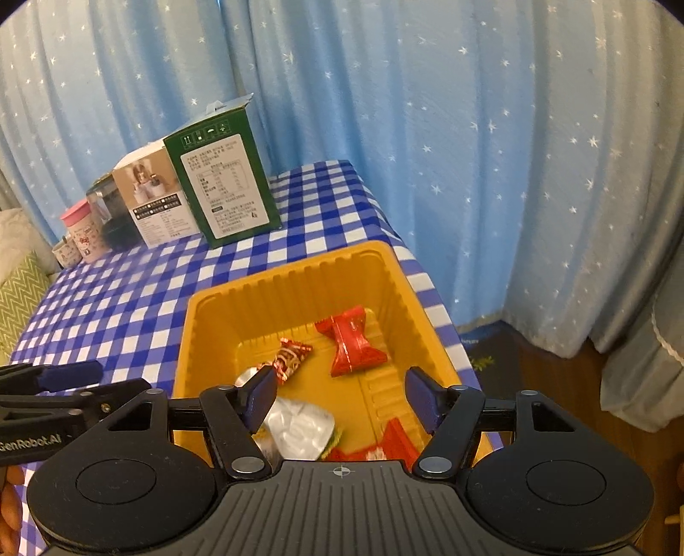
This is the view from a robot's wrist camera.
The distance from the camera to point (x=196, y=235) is 541 millimetres.
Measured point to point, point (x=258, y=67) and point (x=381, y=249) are 576 millimetres apart.
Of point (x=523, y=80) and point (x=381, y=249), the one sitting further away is point (x=523, y=80).
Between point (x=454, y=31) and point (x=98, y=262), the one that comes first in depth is point (x=454, y=31).
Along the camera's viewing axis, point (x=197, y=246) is 509 millimetres out.
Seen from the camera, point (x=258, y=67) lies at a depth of 565 millimetres.
